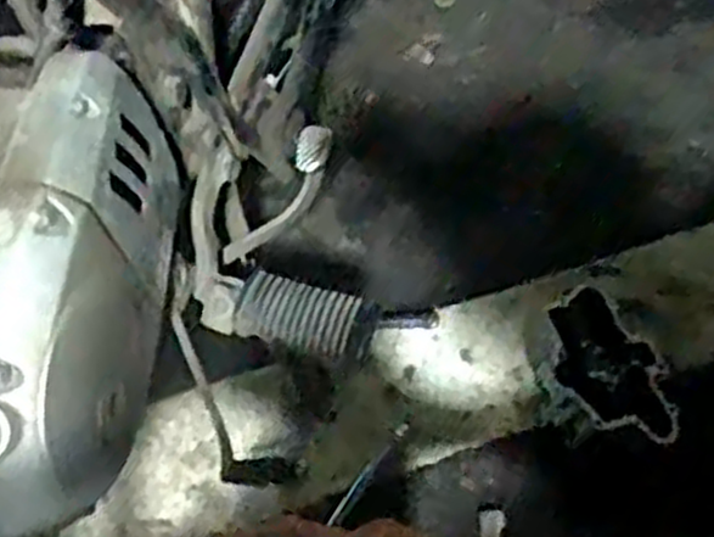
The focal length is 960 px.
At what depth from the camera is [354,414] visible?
901 millimetres

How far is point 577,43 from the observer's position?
111.7cm

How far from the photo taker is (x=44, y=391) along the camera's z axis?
0.45m

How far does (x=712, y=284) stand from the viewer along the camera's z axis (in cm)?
96.7

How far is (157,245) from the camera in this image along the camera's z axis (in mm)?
574

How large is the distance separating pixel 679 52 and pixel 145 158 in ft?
2.43

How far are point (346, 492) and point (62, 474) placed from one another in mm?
449

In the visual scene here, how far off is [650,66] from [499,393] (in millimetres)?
466

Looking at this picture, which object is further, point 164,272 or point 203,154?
point 203,154

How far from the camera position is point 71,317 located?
473 mm

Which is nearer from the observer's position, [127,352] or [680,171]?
[127,352]

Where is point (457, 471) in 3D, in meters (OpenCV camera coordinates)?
(0.092, 0.184, 0.874)

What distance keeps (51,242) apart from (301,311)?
21.2 centimetres

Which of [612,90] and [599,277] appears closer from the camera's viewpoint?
[599,277]

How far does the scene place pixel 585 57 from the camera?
1122 mm

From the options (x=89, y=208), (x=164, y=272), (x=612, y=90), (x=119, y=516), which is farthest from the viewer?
(x=612, y=90)

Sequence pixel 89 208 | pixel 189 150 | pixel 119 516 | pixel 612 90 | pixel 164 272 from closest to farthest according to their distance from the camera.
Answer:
1. pixel 89 208
2. pixel 164 272
3. pixel 189 150
4. pixel 119 516
5. pixel 612 90

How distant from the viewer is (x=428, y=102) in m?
1.16

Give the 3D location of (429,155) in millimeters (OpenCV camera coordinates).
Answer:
(93, -144, 1209)

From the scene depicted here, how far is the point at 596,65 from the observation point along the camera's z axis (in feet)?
3.69

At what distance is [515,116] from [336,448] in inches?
19.35

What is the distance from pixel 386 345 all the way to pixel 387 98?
36.0 cm

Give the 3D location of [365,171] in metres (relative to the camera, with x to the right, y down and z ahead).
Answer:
(0.010, -0.111, 1.084)
